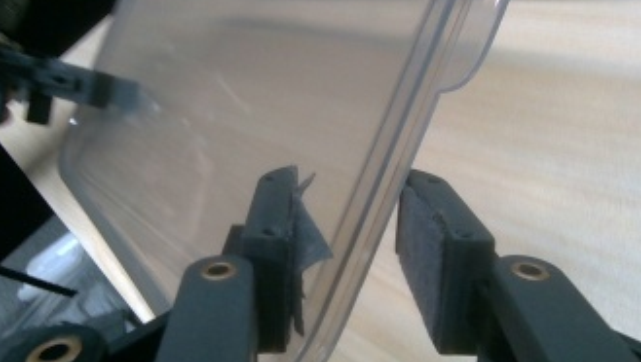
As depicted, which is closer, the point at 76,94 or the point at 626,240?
the point at 626,240

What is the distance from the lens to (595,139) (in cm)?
16.2

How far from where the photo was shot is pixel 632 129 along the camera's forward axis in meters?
0.158

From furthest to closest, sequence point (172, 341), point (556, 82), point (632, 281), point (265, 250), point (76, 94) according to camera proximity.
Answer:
point (76, 94) > point (556, 82) > point (632, 281) > point (265, 250) > point (172, 341)

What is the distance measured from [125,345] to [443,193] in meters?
0.069

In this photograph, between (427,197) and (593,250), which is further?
(593,250)

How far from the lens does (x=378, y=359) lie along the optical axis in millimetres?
150

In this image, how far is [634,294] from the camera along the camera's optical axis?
0.131 meters

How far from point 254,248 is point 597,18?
0.198 metres

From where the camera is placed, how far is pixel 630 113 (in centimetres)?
16.2

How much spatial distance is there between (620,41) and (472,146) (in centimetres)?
7.5

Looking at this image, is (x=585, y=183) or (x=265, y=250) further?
(x=585, y=183)

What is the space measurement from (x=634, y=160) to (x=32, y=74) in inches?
13.09

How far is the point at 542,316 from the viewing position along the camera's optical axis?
6.4cm

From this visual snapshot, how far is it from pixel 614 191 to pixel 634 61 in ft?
0.203

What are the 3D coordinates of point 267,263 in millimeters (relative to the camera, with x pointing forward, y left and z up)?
(78, 10, -15)

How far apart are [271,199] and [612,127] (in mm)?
141

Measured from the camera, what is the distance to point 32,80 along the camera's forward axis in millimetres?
277

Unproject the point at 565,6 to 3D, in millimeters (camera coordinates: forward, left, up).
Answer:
(203, -117, 84)

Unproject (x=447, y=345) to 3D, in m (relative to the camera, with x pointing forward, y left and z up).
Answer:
(0.084, -0.025, -0.032)

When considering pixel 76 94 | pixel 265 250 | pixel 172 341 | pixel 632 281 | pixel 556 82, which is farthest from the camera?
pixel 76 94

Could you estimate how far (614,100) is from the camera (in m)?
0.167

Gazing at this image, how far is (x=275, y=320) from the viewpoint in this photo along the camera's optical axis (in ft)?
0.262
